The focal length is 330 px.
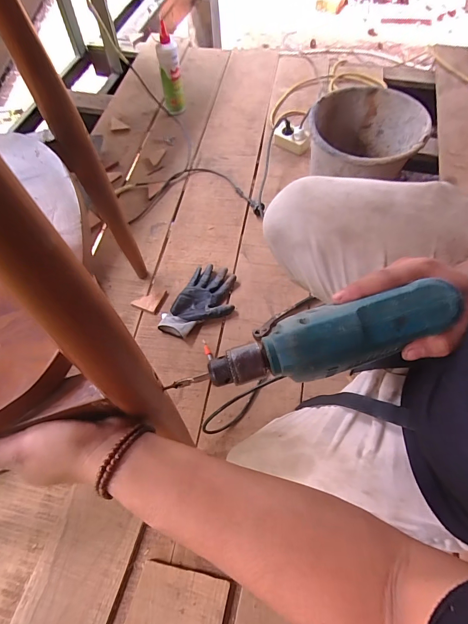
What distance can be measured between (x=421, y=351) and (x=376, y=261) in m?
0.157

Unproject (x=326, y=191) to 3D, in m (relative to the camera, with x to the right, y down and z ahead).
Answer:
(0.115, -0.146, 0.437)

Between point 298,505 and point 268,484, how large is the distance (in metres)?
0.026

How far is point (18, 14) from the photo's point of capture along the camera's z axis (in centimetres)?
33.3

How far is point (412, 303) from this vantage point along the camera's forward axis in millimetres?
277

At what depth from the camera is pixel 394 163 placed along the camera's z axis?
780 mm

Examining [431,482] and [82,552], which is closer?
[431,482]

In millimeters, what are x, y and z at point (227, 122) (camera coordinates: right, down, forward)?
(-25, -620, 1188)

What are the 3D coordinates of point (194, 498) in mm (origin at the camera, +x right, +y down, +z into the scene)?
(-29, 136, 221)

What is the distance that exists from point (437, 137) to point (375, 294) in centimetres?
102.5

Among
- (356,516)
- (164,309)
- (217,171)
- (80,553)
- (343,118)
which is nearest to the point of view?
(356,516)

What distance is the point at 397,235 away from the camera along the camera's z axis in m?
0.401

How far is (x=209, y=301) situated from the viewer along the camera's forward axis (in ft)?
2.587

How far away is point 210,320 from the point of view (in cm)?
76.8

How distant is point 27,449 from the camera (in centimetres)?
22.2

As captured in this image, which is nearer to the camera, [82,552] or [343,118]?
[82,552]

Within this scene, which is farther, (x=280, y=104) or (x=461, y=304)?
(x=280, y=104)

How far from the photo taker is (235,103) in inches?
48.47

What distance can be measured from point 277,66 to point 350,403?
135.4cm

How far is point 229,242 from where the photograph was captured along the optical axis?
908 mm

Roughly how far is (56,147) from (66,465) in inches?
16.22

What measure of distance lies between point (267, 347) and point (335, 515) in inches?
5.37

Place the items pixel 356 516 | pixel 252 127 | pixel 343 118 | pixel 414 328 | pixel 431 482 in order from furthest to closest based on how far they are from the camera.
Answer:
pixel 252 127, pixel 343 118, pixel 431 482, pixel 414 328, pixel 356 516
